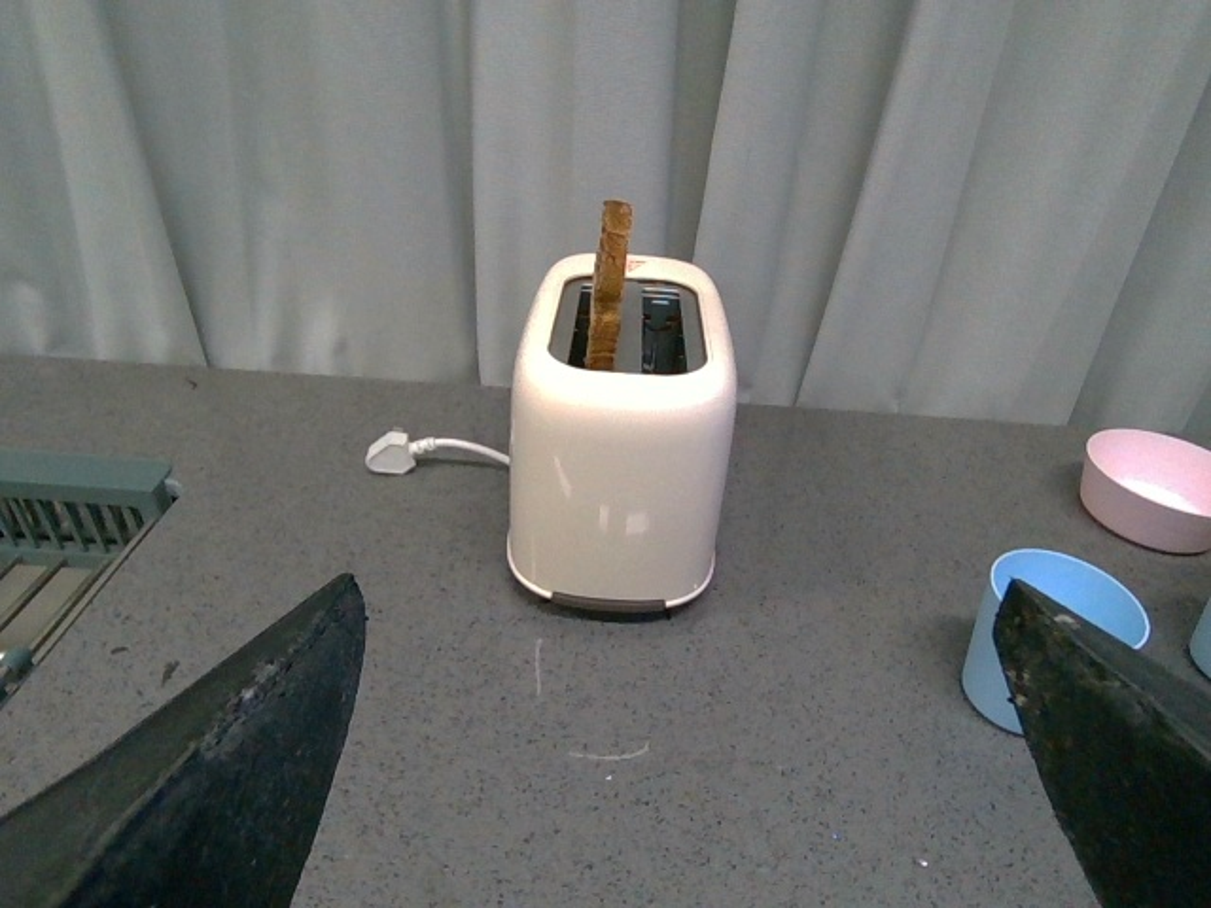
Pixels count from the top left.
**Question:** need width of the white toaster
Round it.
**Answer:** About 5 in.

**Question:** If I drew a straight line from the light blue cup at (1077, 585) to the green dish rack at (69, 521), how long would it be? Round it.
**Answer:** About 28 in.

